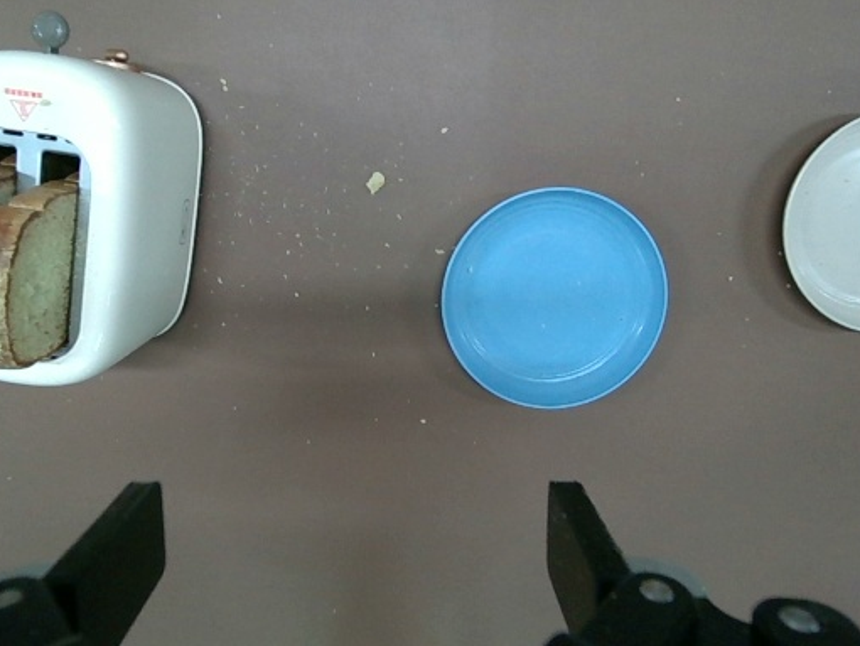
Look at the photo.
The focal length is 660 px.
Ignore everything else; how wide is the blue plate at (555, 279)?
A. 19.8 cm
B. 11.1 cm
A.
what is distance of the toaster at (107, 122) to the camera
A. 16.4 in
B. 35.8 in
A.
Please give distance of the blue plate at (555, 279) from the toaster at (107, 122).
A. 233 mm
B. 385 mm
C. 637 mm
B.
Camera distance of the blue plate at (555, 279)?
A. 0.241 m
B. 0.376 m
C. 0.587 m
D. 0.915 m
C.
